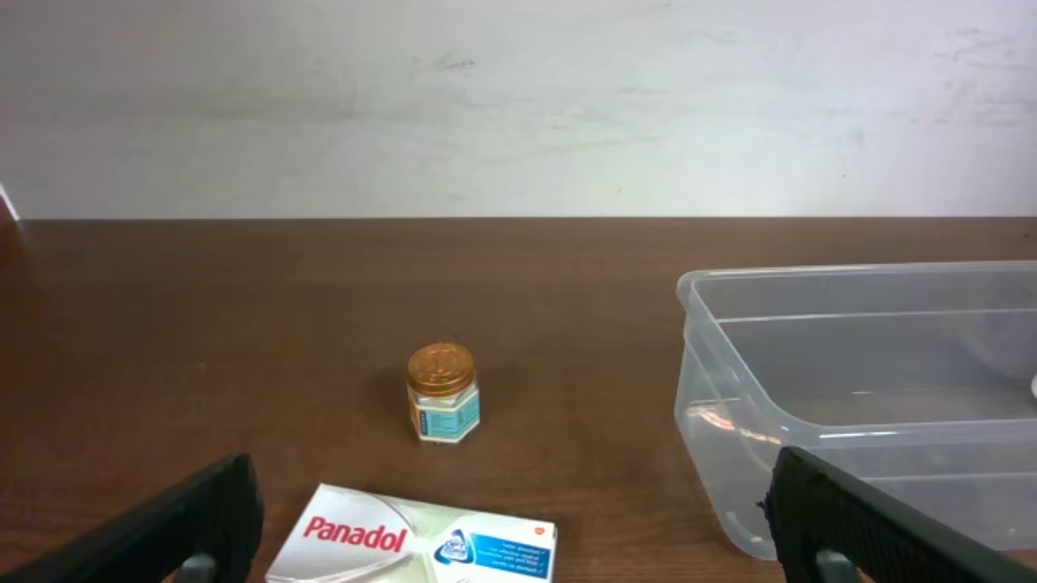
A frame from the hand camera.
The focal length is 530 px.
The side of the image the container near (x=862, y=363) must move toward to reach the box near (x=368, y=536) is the left.
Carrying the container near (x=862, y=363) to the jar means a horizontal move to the left in the frame.
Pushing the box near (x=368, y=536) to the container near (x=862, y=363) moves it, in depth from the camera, farther
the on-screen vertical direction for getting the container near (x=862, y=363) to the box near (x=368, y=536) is down
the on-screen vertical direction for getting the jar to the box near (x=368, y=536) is down
